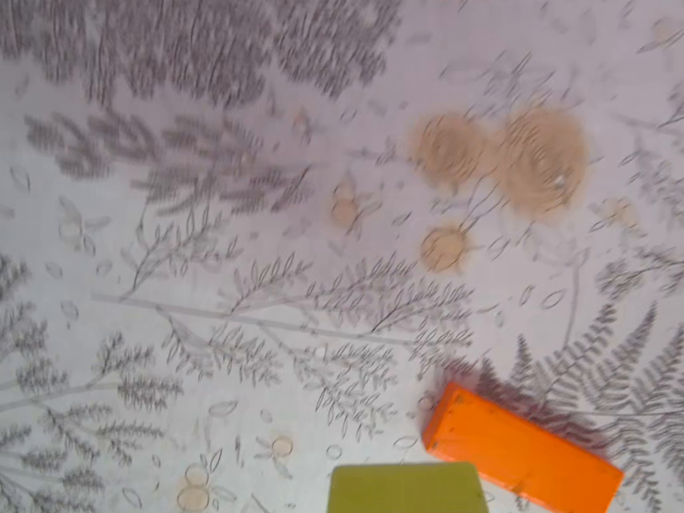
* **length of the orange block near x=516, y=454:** 8.9 centimeters
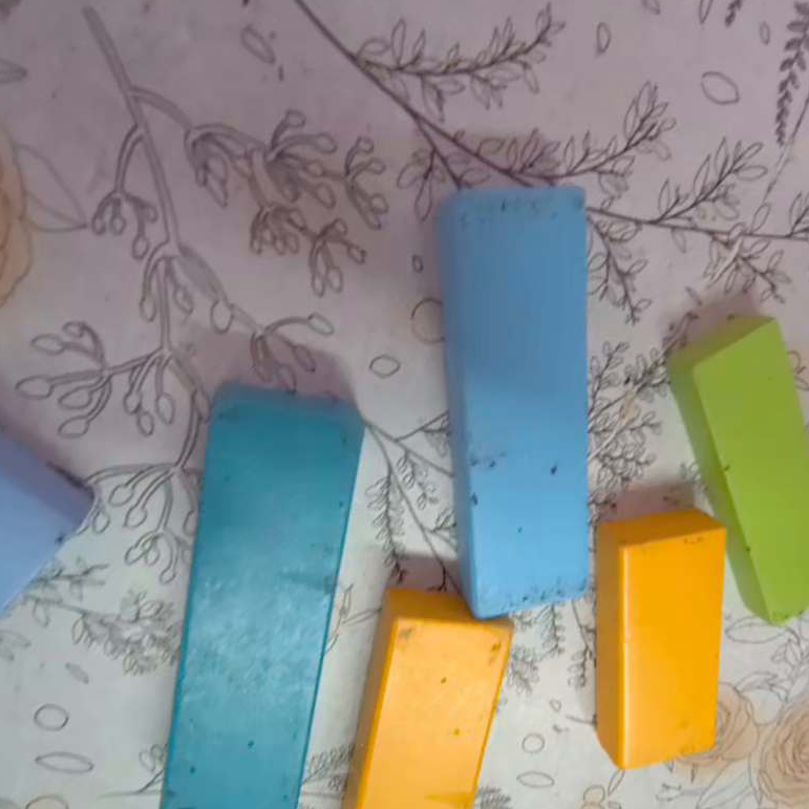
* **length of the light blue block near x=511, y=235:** 8.5 centimeters
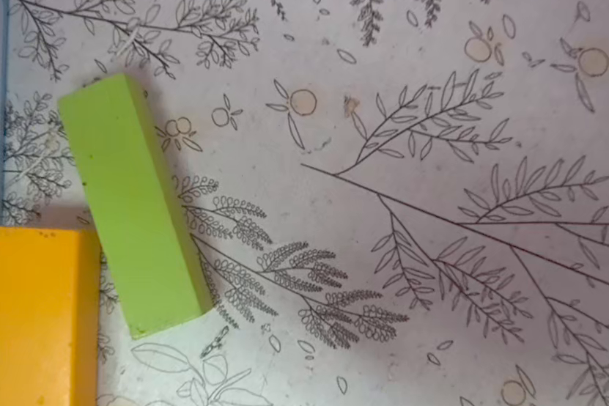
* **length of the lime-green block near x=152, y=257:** 7.4 centimeters
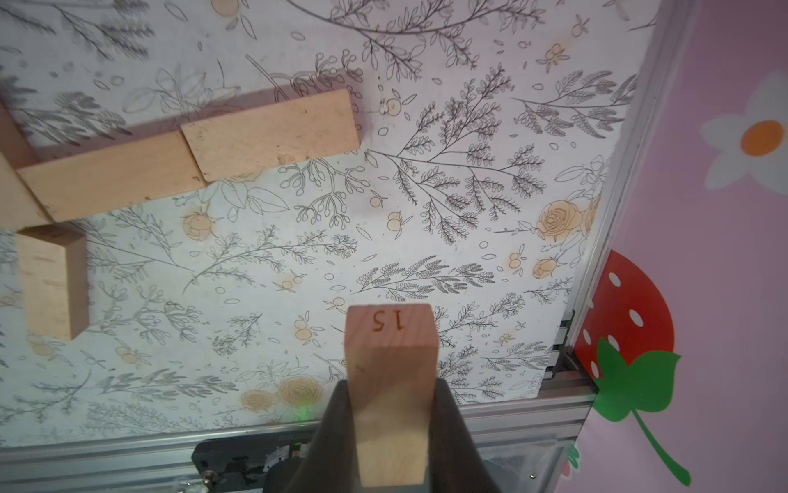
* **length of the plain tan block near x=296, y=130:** 8.9 centimeters
